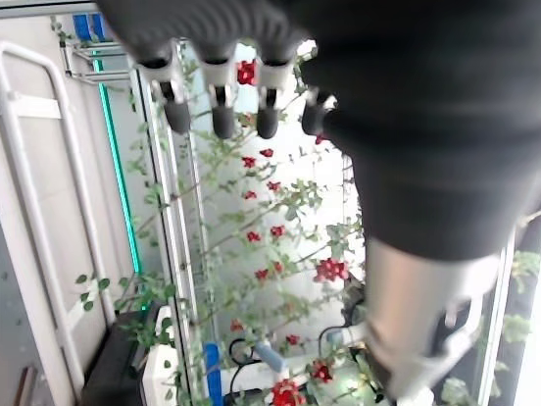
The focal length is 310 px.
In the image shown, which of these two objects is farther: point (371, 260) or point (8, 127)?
point (8, 127)

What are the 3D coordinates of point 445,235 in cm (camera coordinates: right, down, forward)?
(3.5, 0.7, 6.2)

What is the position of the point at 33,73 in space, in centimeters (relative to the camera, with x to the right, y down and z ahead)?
(-101.0, -55.3, 130.7)

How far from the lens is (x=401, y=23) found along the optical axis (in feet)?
0.17

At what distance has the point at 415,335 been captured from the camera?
76 mm

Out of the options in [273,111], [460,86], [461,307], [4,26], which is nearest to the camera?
[460,86]

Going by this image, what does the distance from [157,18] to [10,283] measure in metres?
0.49

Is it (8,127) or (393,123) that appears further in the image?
(8,127)

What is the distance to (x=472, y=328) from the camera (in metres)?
0.08

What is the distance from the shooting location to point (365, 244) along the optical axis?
7.8cm

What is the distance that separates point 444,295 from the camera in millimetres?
68

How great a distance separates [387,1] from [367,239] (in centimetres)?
4.8

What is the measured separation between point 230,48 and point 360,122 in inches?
2.38

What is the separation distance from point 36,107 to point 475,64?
1.70 meters

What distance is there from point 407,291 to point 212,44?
3.33 inches

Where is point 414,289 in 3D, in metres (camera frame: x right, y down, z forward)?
(0.032, 0.020, 0.070)

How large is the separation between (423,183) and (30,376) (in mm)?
604

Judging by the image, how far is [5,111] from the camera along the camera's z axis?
1059mm

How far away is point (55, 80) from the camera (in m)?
1.47

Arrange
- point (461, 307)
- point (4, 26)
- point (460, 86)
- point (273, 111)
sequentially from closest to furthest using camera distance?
point (460, 86)
point (461, 307)
point (273, 111)
point (4, 26)

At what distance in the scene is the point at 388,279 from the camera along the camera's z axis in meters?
0.07

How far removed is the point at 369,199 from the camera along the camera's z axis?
6.9 cm

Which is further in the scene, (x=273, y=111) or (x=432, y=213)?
(x=273, y=111)
